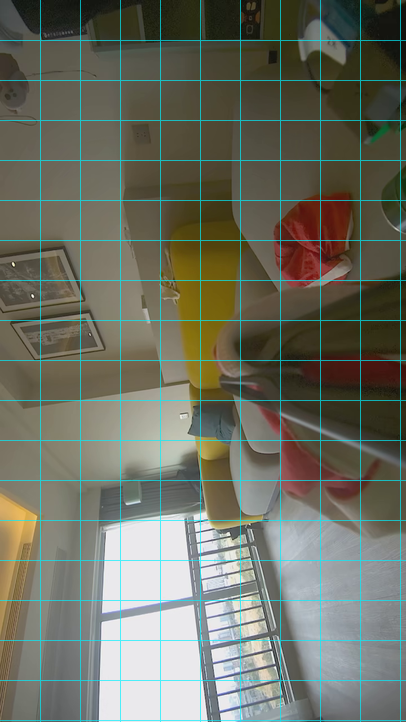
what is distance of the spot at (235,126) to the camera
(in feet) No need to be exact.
3

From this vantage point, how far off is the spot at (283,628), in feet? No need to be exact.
8

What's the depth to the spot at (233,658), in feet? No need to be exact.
8

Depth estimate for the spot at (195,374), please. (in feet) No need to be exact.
6

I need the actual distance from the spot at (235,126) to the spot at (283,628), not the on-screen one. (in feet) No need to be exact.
13

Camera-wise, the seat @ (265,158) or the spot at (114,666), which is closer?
seat @ (265,158)

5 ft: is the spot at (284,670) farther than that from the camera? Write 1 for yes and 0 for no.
1

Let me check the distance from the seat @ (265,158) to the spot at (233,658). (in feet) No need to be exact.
12

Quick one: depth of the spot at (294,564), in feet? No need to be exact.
7

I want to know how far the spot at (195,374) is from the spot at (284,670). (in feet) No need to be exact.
9

